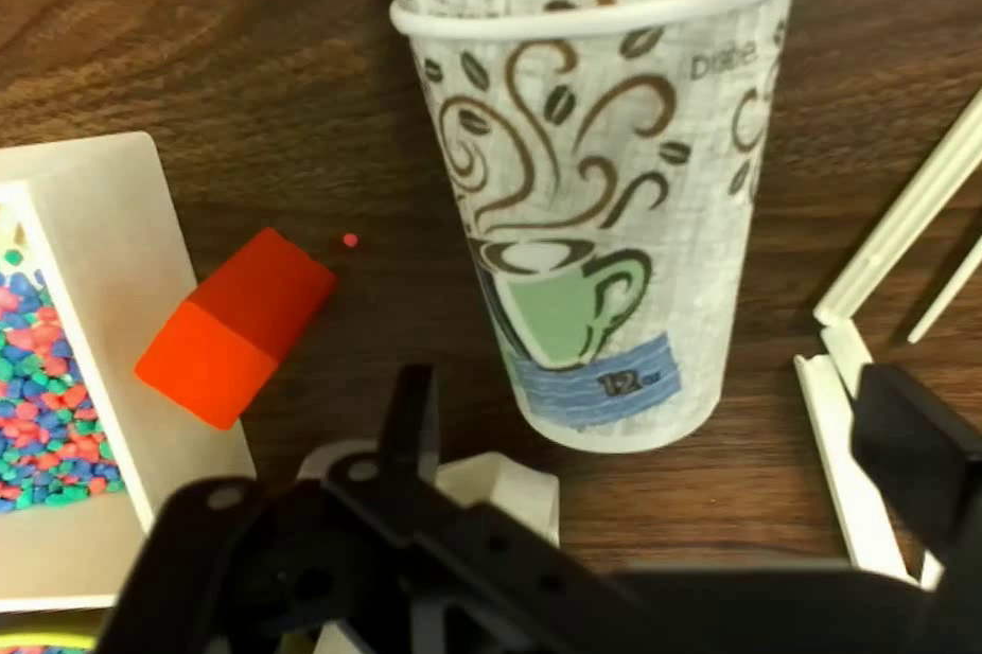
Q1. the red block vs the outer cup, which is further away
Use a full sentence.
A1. Out of the red block and the outer cup, the one further from the camera is the red block.

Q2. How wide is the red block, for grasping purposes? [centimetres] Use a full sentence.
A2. Side to side, the width of the red block is about 3cm.

